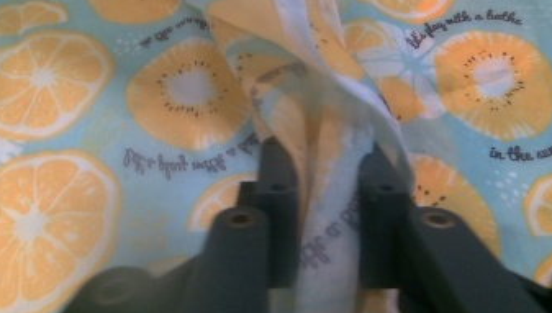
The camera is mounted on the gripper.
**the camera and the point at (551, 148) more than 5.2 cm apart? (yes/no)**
yes

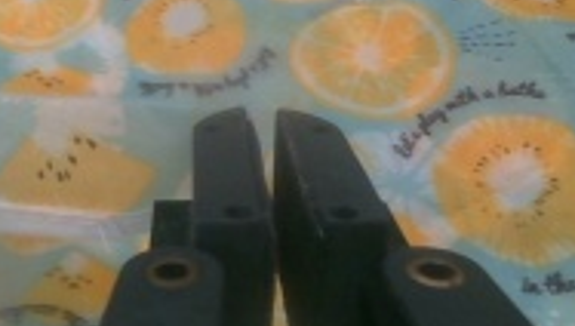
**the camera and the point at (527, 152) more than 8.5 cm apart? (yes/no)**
yes

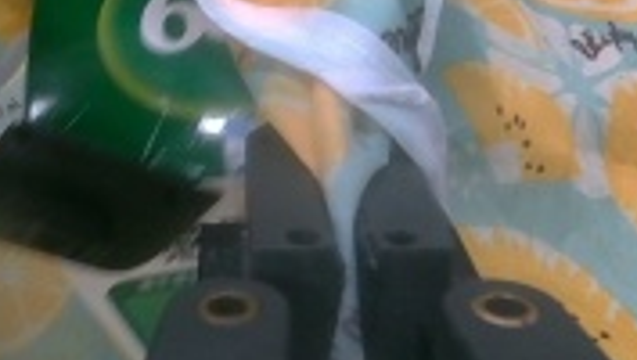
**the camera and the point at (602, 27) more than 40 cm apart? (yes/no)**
no

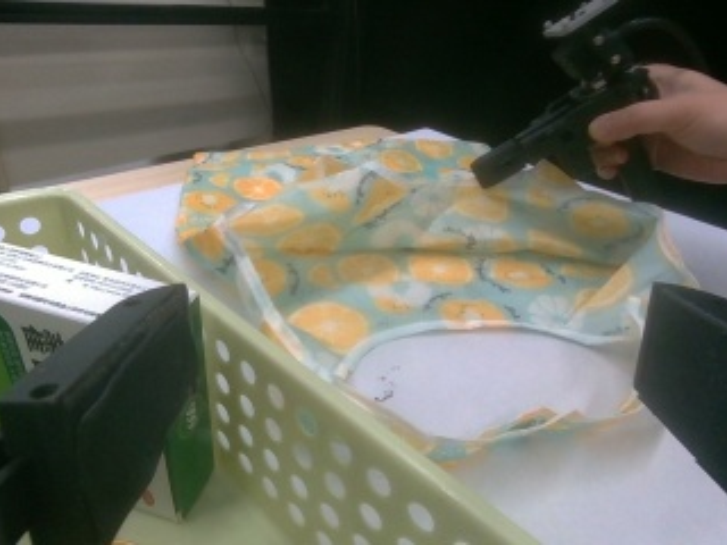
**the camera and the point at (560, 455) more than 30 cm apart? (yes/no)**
no

